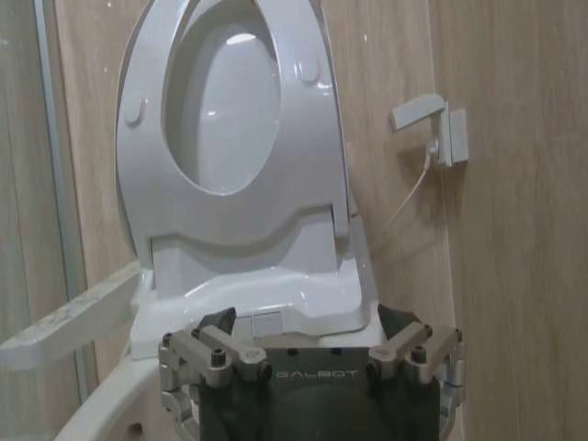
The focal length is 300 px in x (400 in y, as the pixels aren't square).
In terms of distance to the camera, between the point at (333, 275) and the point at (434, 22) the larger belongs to the point at (434, 22).
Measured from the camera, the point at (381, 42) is seventy-eight centimetres away.
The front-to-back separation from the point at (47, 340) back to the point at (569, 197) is nine centimetres.
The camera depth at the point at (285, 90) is thirty-seven centimetres.
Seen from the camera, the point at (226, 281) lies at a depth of forty-one centimetres.
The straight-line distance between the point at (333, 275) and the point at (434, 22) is sixty-five centimetres.
